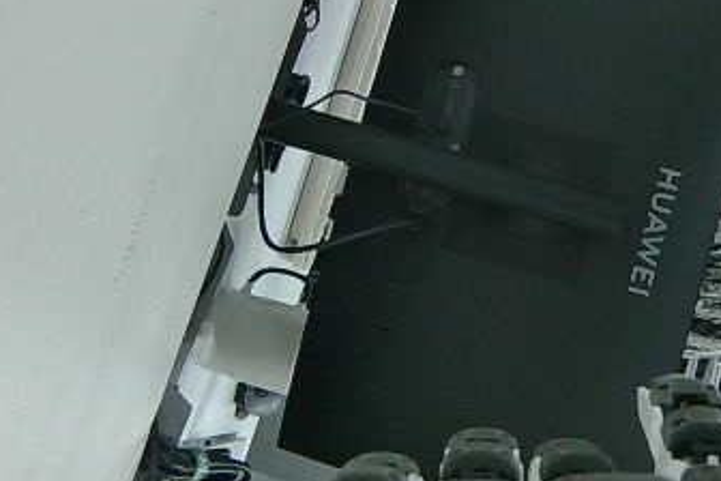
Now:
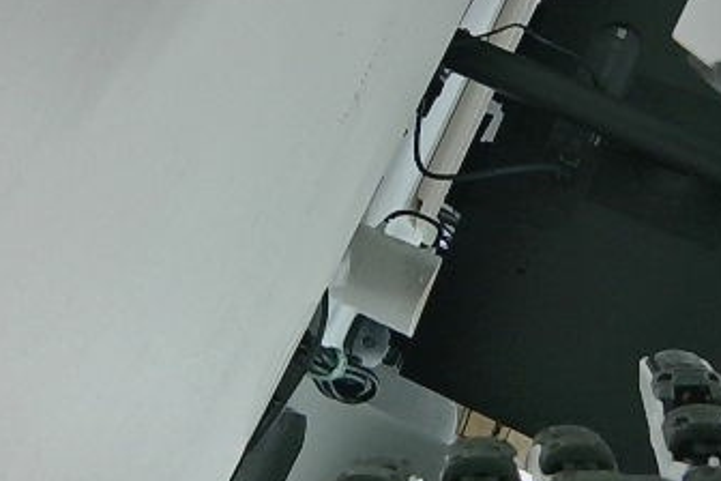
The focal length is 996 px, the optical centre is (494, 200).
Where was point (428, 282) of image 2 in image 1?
[295, 347]
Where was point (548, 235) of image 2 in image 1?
[409, 289]
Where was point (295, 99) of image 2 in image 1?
[43, 296]
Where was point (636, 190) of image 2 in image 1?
[491, 233]
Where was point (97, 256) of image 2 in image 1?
out of view
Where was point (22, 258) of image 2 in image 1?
out of view
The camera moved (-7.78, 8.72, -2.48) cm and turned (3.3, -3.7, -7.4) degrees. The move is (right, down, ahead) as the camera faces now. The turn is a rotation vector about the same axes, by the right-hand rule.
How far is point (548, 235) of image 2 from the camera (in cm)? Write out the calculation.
Same point in image 1: (409, 289)
Lens distortion: small
Without the rotation = (409, 289) rotated by (-3.3, 3.7, 7.4) degrees = (459, 339)
Disparity in y = 339 - 235 = 104 px
Pixels from centre = 339 - 200 = 139 px
Depth = (focal length * move down - pixels from centre * move ahead) / disparity = (996 * 8.72 - 139 * (-2.48)) / 104 = (8685.12 - (-344.72)) / 104 = 9029.84 / 104 = 86.8 cm
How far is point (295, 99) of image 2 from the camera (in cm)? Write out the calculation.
Same point in image 1: (43, 296)
Lens distortion: small
Without the rotation = (43, 296) rotated by (-3.3, 3.7, 7.4) degrees = (104, 297)
Disparity in y = 297 - 99 = 198 px
Pixels from centre = 297 - 200 = 97 px
Depth = (focal length * move down - pixels from centre * move ahead) / disparity = (996 * 8.72 - 97 * (-2.48)) / 198 = (8685.12 - (-240.56)) / 198 = 8925.68 / 198 = 45.1 cm
